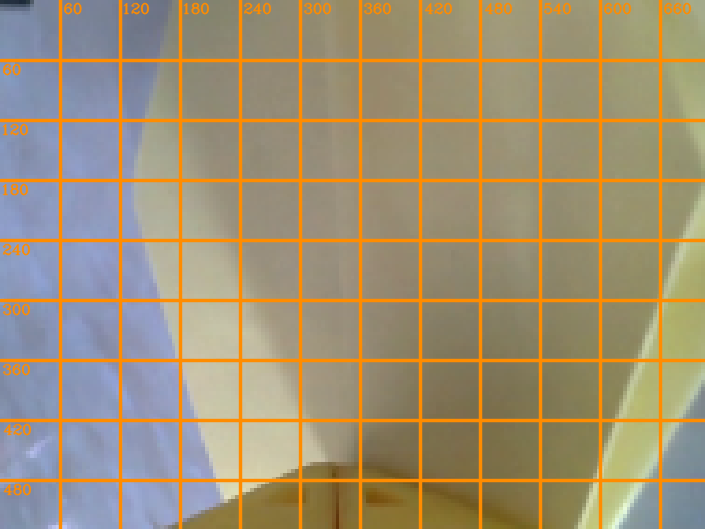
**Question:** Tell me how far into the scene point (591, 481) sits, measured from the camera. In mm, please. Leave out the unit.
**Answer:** 70

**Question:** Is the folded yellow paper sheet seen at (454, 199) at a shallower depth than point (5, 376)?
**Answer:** yes

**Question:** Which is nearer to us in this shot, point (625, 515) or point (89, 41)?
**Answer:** point (625, 515)

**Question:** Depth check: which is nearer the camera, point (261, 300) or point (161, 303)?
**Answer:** point (261, 300)

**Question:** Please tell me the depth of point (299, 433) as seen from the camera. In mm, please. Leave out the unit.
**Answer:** 102

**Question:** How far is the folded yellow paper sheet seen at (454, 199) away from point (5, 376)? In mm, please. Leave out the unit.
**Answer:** 184

